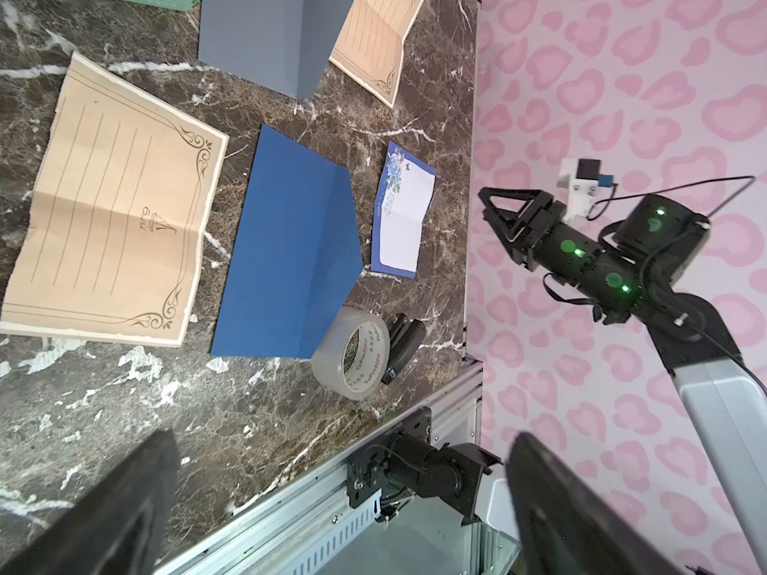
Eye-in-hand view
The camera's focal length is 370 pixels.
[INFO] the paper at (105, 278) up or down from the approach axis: Down
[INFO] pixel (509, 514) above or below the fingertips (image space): Below
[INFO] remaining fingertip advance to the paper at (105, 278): 0.175 meters
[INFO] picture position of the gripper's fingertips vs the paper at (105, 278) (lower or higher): Lower
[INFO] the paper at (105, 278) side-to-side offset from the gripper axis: Left: 0.177 meters
